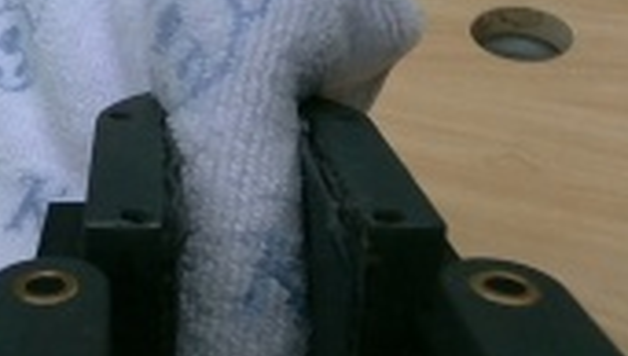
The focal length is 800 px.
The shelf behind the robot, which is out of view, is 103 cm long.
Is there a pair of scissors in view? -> No, there isn't.
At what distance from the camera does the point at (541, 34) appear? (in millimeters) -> 435
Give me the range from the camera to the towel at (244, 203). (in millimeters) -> 87
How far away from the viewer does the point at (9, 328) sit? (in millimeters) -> 61
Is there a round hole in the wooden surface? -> Yes, there is.
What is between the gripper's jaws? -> A white, fuzzy cloth with blue markings is between the jaws.
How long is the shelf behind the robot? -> The shelf behind the robot is 103 cm long.
